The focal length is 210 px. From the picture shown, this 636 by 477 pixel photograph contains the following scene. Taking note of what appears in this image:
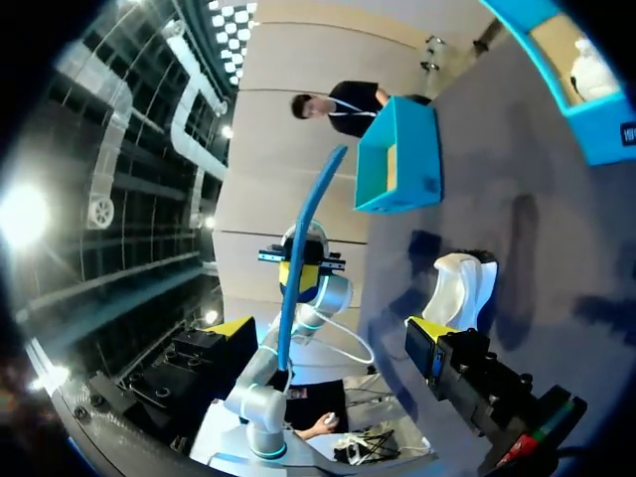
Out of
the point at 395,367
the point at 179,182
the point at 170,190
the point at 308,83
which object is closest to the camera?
the point at 395,367

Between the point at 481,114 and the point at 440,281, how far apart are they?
38.7 centimetres

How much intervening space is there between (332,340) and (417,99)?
2.313 metres

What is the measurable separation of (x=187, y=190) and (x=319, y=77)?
199.41 inches

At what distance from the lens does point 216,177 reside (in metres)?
5.351

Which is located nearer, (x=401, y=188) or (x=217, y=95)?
(x=401, y=188)

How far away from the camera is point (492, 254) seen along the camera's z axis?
1.040 feet

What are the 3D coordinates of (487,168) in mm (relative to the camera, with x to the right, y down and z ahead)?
(321, -157, 325)

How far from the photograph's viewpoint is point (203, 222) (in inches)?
212.85

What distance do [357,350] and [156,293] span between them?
4852 millimetres

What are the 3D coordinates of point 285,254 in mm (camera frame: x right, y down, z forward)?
(-73, 16, 321)

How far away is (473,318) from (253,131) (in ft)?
6.844

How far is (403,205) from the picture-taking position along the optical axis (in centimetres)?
60.8

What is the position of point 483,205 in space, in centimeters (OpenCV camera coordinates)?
(31.2, -8.1, 34.5)

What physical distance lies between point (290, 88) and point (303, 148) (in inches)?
25.25

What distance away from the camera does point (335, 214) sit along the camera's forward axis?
1.889 metres

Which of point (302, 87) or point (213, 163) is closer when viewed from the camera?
point (302, 87)

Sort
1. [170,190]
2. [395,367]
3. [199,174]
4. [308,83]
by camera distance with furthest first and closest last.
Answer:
1. [199,174]
2. [170,190]
3. [308,83]
4. [395,367]

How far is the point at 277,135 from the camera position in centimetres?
173.3

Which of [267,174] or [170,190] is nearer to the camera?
[267,174]

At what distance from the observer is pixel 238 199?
5.674 ft

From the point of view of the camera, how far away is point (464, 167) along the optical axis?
396 mm

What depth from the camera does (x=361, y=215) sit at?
1.935 meters
